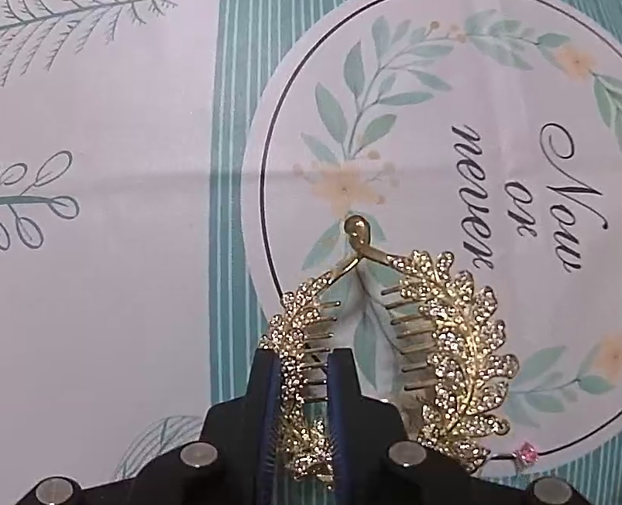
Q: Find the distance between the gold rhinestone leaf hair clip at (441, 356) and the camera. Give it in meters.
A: 0.132 m
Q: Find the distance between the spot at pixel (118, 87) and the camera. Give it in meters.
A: 0.164 m
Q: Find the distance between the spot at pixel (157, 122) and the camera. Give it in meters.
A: 0.162 m
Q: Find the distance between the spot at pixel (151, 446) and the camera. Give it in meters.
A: 0.147 m
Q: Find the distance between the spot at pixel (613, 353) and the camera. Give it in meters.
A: 0.157 m
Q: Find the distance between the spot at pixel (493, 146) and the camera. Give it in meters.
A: 0.166 m
